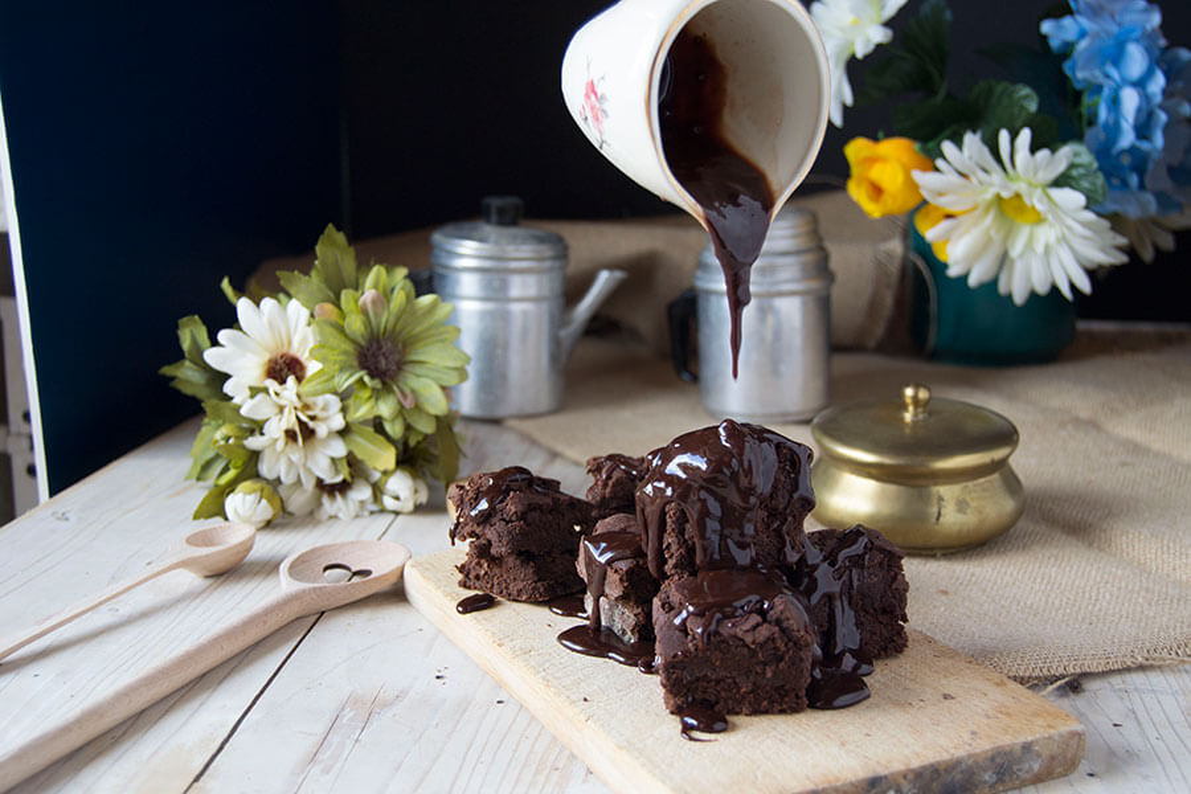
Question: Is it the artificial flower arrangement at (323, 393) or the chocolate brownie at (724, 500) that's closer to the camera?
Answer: the chocolate brownie

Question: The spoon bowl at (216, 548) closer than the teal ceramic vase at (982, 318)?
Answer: yes

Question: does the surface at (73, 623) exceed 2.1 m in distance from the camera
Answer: no

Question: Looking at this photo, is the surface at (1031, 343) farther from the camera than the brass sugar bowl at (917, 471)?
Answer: yes

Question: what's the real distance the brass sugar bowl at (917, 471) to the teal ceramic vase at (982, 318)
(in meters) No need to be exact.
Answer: 0.43 m

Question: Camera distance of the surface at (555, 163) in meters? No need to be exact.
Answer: 1.67 m

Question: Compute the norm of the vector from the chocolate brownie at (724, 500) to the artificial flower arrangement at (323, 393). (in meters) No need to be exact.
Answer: 0.32 m

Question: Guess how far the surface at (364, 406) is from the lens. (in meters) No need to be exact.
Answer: 1.17 m

